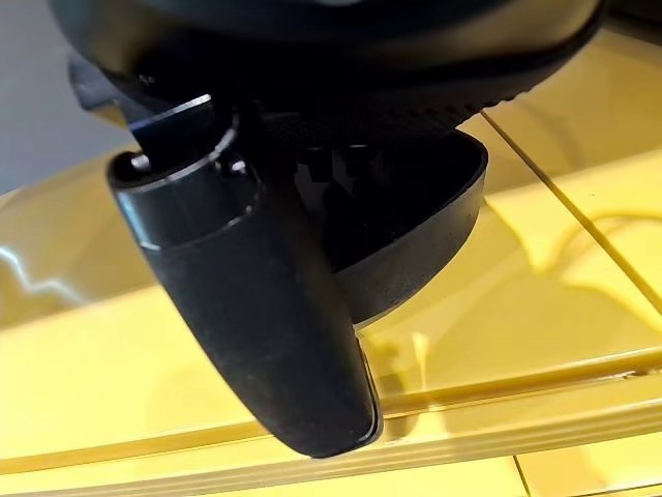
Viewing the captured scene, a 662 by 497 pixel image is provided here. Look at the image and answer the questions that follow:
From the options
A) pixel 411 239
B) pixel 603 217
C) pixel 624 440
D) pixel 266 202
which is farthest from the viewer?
pixel 603 217

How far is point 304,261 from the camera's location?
65 millimetres

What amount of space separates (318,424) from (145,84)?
8.0cm

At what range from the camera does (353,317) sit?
86mm

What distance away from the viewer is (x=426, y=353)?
147mm

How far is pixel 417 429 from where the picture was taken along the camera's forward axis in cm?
12.7

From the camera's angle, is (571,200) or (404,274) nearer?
(404,274)

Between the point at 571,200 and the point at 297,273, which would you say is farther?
the point at 571,200

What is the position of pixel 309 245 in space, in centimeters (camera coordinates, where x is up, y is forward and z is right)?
(0.2, 6.6, -0.4)

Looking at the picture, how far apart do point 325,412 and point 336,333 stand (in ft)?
0.066

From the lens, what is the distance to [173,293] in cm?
6.1

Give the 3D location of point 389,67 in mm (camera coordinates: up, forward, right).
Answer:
(32, 53, 10)

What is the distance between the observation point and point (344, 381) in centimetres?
7.6

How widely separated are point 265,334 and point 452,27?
0.204 ft

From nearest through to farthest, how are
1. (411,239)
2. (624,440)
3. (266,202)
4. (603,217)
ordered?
(266,202), (411,239), (624,440), (603,217)

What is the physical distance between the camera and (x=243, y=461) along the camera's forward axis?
5.40 inches

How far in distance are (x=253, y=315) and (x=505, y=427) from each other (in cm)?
11.4

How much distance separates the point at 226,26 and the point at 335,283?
0.174ft

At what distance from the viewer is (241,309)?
0.062m

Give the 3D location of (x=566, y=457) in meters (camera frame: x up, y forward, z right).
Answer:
(-0.079, 0.121, 0.093)

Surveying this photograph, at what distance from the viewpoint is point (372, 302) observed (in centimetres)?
8.7

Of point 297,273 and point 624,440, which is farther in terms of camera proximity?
point 624,440

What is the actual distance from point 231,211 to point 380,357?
12.1 cm
